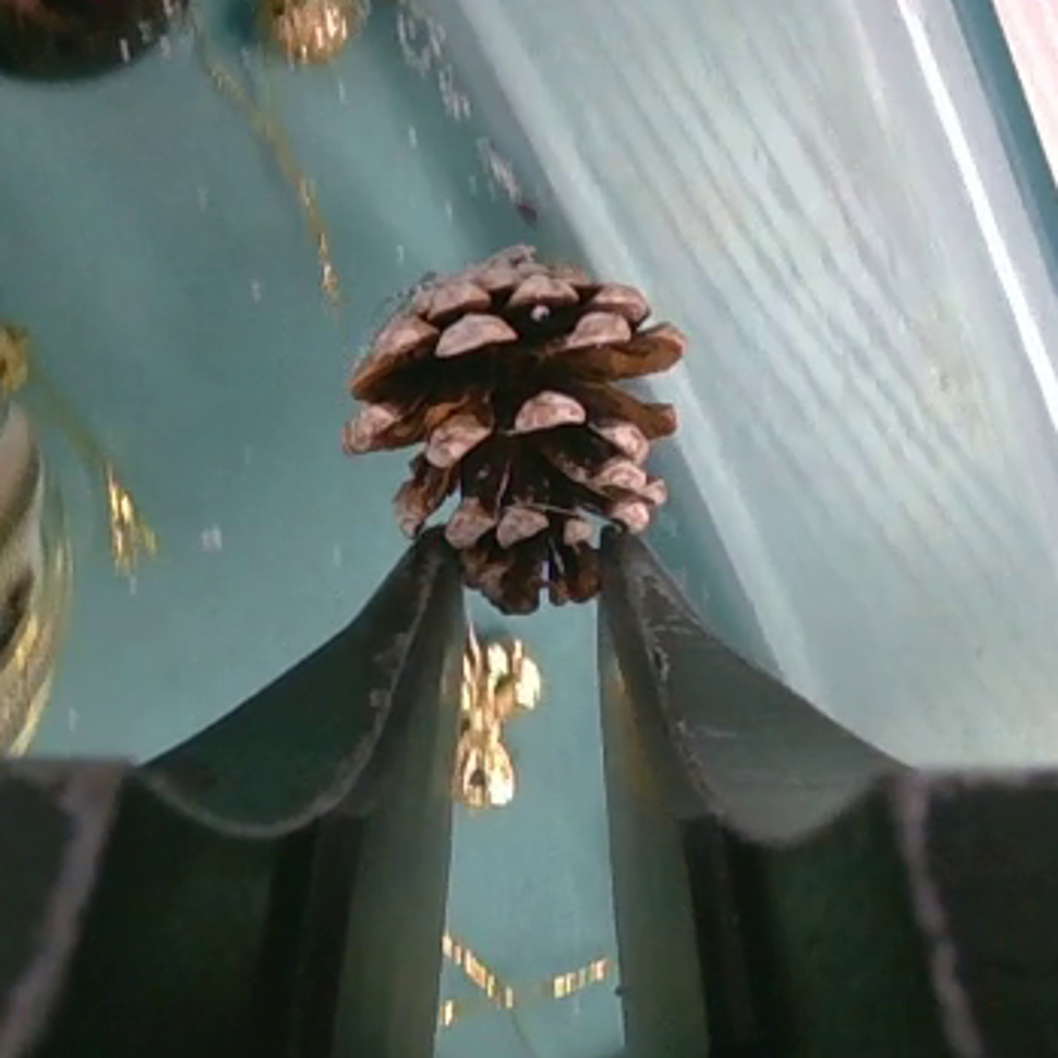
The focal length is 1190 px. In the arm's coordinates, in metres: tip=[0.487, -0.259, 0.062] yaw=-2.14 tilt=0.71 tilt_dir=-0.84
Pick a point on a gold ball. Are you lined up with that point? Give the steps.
Gold ball: pixel (310, 10)
Where the gripper would land, going straight down: (532, 552)
Offset right in the image ≈ -0.023 m
Offset up in the image ≈ 0.070 m
Image right, in the arm's axes = (cos(yaw), sin(yaw)) = (cos(-2.14), sin(-2.14)) = (-0.539, -0.842)
Image up, in the arm's axes = (-sin(yaw), cos(yaw)) = (0.842, -0.539)
Move = offset right · image right + offset up · image up = -0.023 · (-0.539, -0.842) + 0.070 · (0.842, -0.539) = (0.071, -0.018) m
Goal = tip + move = (0.487, -0.259) + (0.071, -0.018) = (0.558, -0.277) m
Distance to move = √(0.071² + (-0.018)²) = 0.073 m
Lined up (within 0.02 m)? 0.073 ≥ 0.02, so no
